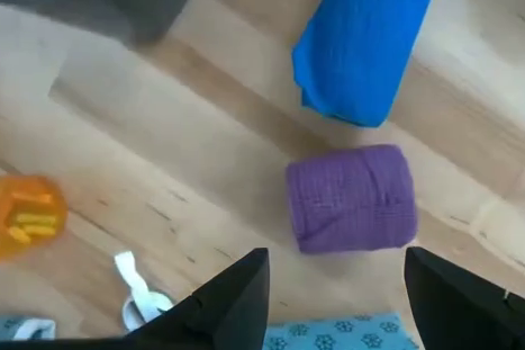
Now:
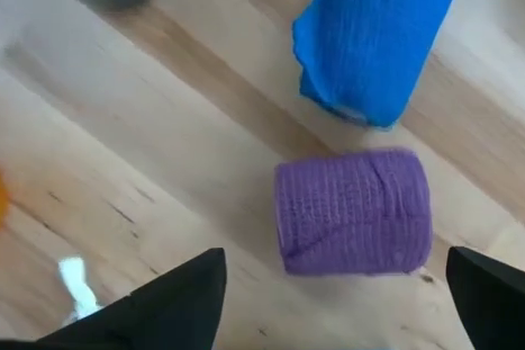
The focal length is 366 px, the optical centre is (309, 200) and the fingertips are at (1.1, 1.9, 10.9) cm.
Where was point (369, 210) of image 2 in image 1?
[364, 200]
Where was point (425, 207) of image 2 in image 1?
[409, 195]
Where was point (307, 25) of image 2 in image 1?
[303, 52]
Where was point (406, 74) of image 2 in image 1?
[388, 84]
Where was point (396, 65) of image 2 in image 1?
[378, 78]
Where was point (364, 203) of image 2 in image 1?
[360, 194]
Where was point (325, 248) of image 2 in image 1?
[331, 232]
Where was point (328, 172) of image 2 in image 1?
[330, 169]
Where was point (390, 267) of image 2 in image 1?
[384, 244]
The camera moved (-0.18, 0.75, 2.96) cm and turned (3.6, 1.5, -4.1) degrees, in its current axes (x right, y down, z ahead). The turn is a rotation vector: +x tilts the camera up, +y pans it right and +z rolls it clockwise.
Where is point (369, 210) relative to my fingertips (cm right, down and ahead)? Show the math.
Same point in image 1: (364, 200)
Lens distortion: small
With the camera's turn undone = (364, 200) rotated by (-3.6, -1.5, 4.1) degrees = (353, 227)
Shift in y = 227 - 210 = 17 px
Pixels from centre = 227 - 200 = 27 px
Depth = (focal length · move down - pixels from centre · move ahead) / shift = (366 · 0.75 - 27 · 2.96) / 17 = (274.5 - 79.92) / 17 = 194.58 / 17 = 11.4 cm
Right of the camera = (x - centre x) · depth / focal length = (369 - 309) · 11.4 / 366 = 1.9 cm
Down from the camera = (y - centre y) · depth / focal length = (210 - 200) · 11.4 / 366 = 0.3 cm
From the fingertips = (right, down, depth) - fingertips = (1.9, 0.3, 11.4) - (1.1, 1.9, 10.9) = (0.8, -1.6, 0.5) cm
Between the fingers? maybe
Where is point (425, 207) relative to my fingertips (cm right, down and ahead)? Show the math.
Same point in image 1: (409, 195)
Lens distortion: small
With the camera's turn undone = (409, 195) rotated by (-3.6, -1.5, 4.1) degrees = (398, 225)
Shift in x = 398 - 425 = -27 px
Pixels from centre = 398 - 309 = 89 px
Depth = (focal length · move right - pixels from centre · move ahead) / shift = (366 · (-0.18) - 89 · 2.96) / (-27) = (-65.88 - 263.44) / (-27) = -329.32 / (-27) = 12.2 cm
Right of the camera = (x - centre x) · depth / focal length = (425 - 309) · 12.2 / 366 = 3.9 cm
Down from the camera = (y - centre y) · depth / focal length = (207 - 200) · 12.2 / 366 = 0.2 cm
From the fingertips = (right, down, depth) - fingertips = (3.9, 0.2, 12.2) - (1.1, 1.9, 10.9) = (2.8, -1.7, 1.3) cm
Between the fingers? no
